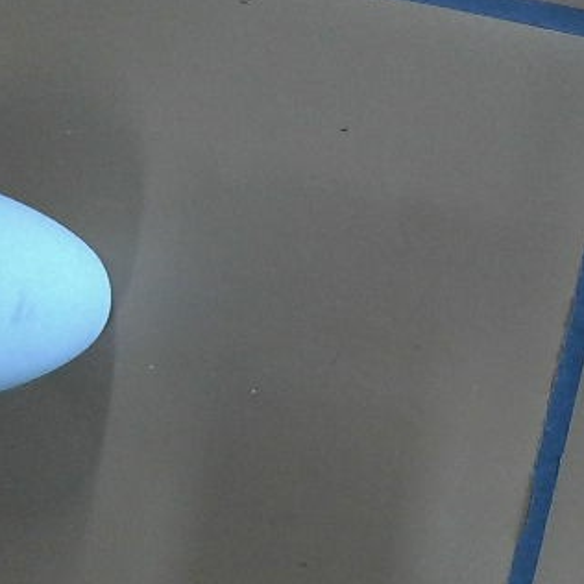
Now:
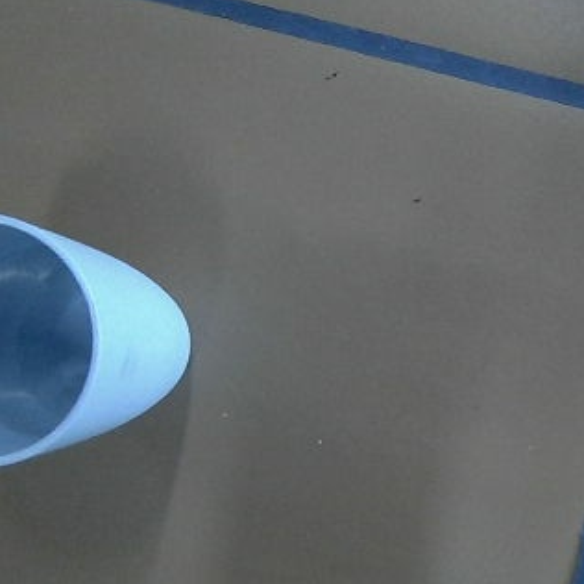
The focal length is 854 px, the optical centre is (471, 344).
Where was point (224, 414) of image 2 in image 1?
[151, 366]
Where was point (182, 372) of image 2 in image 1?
[103, 322]
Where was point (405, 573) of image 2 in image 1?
[350, 524]
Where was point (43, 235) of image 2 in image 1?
out of view
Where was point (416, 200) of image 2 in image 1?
[343, 128]
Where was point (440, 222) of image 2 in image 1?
[370, 151]
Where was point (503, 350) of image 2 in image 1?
[442, 285]
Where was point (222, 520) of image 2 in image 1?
[156, 477]
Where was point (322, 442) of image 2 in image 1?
[256, 391]
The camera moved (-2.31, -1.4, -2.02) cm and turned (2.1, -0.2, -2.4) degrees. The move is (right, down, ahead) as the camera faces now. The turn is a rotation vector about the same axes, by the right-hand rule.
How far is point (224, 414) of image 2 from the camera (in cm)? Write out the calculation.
In image 1: (151, 366)
Lens distortion: small
Without the rotation = (151, 366) rotated by (-2.1, 0.2, 2.4) degrees = (153, 384)
Parallax in x = 153 - 224 = -71 px
Pixels from centre = 153 - 471 = -318 px
Depth = (focal length × move right - pixels from centre × move ahead) / parallax = (854 × (-2.31) - (-318) × (-2.02)) / (-71) = (-1972.74 - 642.36) / (-71) = -2615.1 / (-71) = 36.8 cm
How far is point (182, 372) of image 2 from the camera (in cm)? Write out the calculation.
In image 1: (103, 322)
Lens distortion: small
Without the rotation = (103, 322) rotated by (-2.1, 0.2, 2.4) degrees = (107, 338)
Parallax in x = 107 - 182 = -75 px
Pixels from centre = 107 - 471 = -364 px
Depth = (focal length × move right - pixels from centre × move ahead) / parallax = (854 × (-2.31) - (-364) × (-2.02)) / (-75) = (-1972.74 - 735.28) / (-75) = -2708.02 / (-75) = 36.1 cm
